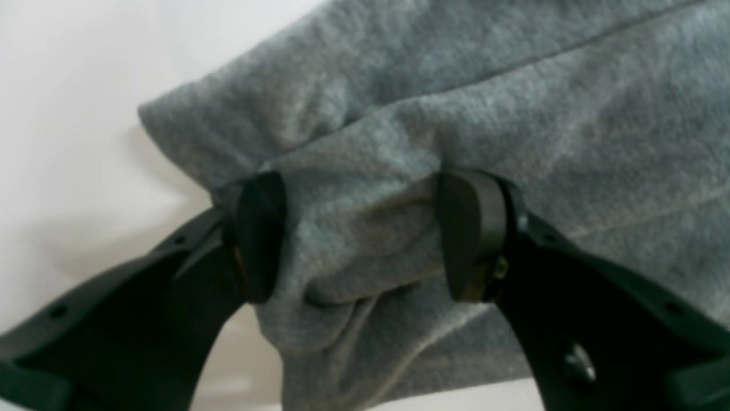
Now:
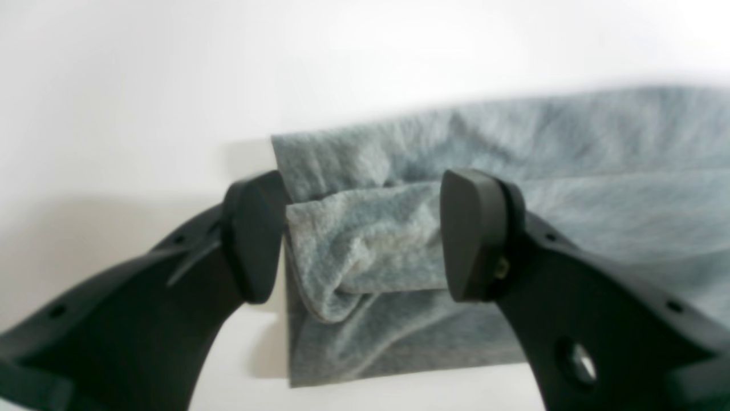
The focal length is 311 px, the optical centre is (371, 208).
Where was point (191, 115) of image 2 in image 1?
[61, 80]
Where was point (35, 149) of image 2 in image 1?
out of view
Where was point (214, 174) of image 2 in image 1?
[115, 155]
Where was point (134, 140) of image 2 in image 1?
[16, 135]
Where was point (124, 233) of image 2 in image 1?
[50, 250]
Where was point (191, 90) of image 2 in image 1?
[49, 45]
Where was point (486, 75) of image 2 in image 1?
out of view
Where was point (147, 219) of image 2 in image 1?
[66, 229]
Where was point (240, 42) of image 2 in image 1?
out of view
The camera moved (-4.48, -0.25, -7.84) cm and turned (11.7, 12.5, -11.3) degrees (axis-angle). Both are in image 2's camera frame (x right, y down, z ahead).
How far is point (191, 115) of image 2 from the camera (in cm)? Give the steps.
Match in image 1: (61, 80)
Lens distortion: small
With the camera's turn undone = (61, 80) rotated by (-11.7, -12.5, 11.3) degrees = (-36, 51)
Parallax in x = -36 - 191 = -227 px
Pixels from centre = -36 - 371 = -407 px
Depth = (focal length · move right - pixels from centre · move ahead) / parallax = (311 · (-4.48) - (-407) · (-7.84)) / (-227) = (-1393.28 - 3190.88) / (-227) = -4584.16 / (-227) = 20.2 cm
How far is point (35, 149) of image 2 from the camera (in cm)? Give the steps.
Match in image 1: out of view, so can't triangulate
Depth ≈ 18.5 cm
